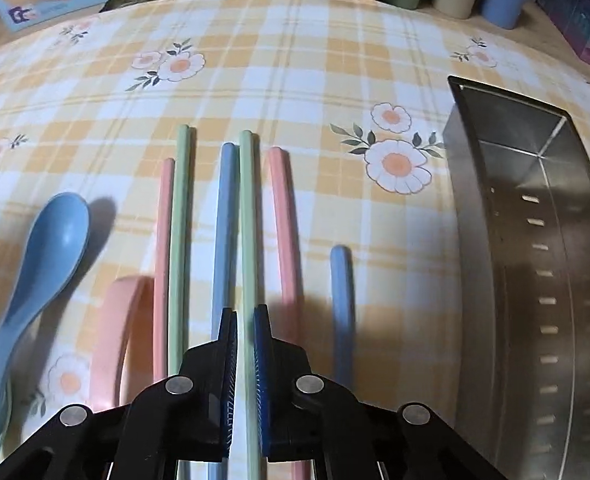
Could you check which is nearer to the camera, point column 512, row 315 or point column 499, row 215?
A. point column 499, row 215
B. point column 512, row 315
B.
From the camera, how far is point column 81, row 9?
A. 18.9 cm
B. 5.1 cm
C. 36.5 cm
D. 9.8 cm
C.
Which has the larger depth value, point column 386, row 459 or point column 386, row 273?
A. point column 386, row 273
B. point column 386, row 459
A.
Please tell me the depth of point column 279, row 19 as seen from the camera.
A. 11.6 cm
B. 25.2 cm
C. 5.4 cm
D. 54.6 cm
B.
